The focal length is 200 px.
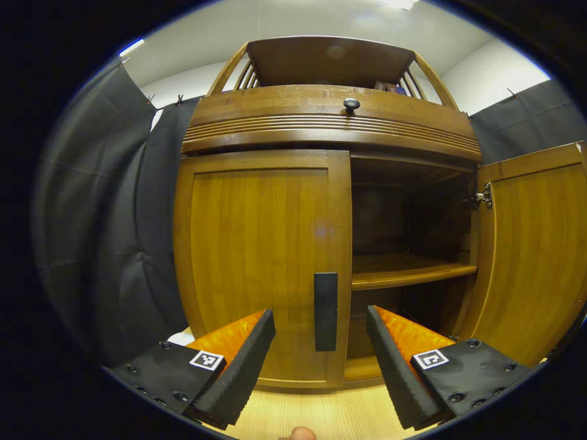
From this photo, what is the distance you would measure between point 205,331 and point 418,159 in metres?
0.504

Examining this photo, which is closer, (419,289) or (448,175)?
(448,175)

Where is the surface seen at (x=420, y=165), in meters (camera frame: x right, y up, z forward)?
(0.211, 0.108, 0.268)

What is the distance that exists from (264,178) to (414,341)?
27.1 cm

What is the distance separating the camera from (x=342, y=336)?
254mm

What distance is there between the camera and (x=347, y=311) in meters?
0.255

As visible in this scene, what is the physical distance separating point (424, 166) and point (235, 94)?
0.378 m

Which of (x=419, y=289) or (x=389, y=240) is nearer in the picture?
(x=419, y=289)

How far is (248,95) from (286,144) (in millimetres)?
149

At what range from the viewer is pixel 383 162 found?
287 mm

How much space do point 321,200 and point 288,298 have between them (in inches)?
6.69

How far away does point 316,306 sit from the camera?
23.0cm

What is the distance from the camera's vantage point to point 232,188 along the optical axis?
10.90 inches

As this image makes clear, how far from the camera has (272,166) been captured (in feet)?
0.889

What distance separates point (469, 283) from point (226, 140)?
0.540 m

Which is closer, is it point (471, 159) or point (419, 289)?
point (471, 159)

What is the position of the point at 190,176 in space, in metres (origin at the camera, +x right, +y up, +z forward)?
(-0.170, 0.079, 0.281)

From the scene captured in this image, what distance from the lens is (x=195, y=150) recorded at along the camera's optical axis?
273 millimetres

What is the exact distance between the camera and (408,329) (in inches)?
3.48

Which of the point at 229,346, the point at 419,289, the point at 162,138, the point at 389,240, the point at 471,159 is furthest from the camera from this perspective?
the point at 162,138

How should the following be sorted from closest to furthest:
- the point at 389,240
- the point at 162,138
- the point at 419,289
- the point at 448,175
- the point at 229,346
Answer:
1. the point at 229,346
2. the point at 448,175
3. the point at 419,289
4. the point at 389,240
5. the point at 162,138

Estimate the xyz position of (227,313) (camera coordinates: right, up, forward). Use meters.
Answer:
(-0.113, -0.172, 0.273)

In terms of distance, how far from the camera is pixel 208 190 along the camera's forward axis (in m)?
0.279
